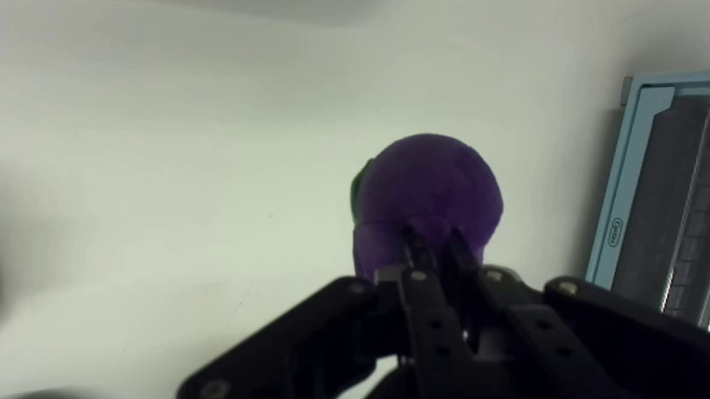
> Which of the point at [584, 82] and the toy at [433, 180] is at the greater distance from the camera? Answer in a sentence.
Comparing how far the point at [584, 82] and the toy at [433, 180] are from the camera, the farther is the point at [584, 82].
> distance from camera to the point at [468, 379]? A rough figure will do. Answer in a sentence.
The camera sees the point at [468, 379] at a depth of 8 cm.
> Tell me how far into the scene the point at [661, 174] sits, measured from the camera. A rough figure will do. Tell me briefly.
The depth of the point at [661, 174] is 36 cm.
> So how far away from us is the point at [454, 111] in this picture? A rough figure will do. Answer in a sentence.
The z-distance from the camera to the point at [454, 111] is 37 cm.
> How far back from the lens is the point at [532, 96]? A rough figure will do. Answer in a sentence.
The distance between the lens and the point at [532, 96] is 39 cm.
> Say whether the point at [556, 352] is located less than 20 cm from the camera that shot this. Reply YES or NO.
YES.
